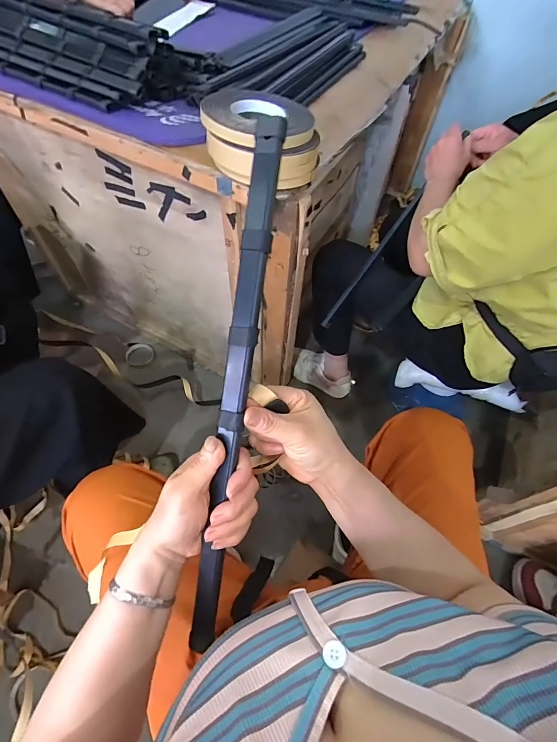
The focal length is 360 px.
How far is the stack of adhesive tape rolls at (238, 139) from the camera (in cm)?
53.8
